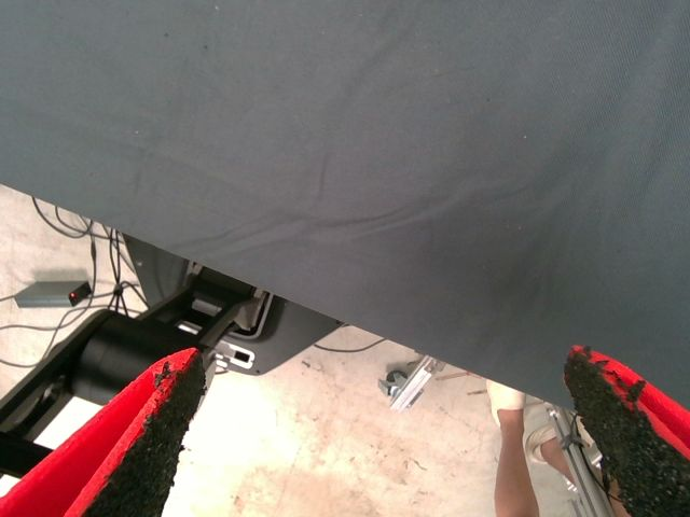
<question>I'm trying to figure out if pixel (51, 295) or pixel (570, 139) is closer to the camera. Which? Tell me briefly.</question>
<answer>Closer: pixel (570, 139)</answer>
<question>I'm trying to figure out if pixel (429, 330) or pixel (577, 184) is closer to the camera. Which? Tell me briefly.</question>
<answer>Closer: pixel (577, 184)</answer>
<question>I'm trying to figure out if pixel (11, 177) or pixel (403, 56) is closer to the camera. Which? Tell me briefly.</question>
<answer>Closer: pixel (403, 56)</answer>
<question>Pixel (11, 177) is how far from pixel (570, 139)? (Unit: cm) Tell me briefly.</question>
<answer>38.6 centimeters</answer>
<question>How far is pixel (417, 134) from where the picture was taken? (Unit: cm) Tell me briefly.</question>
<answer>27.0 centimeters from the camera.</answer>
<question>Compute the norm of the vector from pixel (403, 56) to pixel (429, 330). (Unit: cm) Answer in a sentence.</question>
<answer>My estimate is 19.9 centimeters.</answer>
